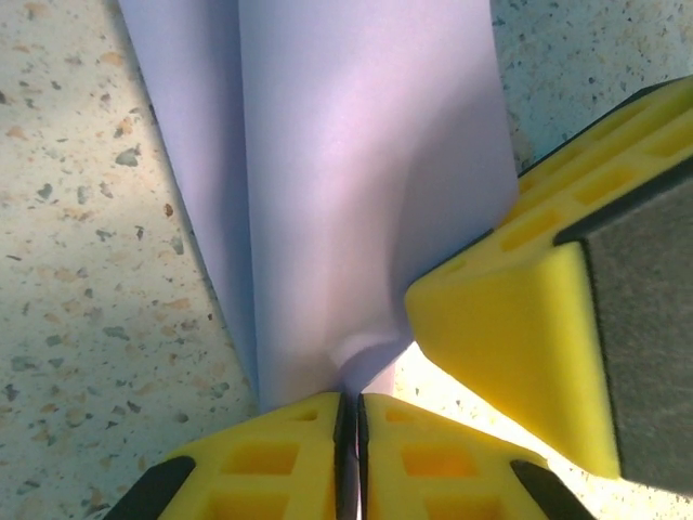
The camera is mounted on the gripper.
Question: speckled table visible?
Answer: Yes.

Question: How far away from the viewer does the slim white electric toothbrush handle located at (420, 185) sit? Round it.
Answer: I can't tell, because I don't see any slim white electric toothbrush handle.

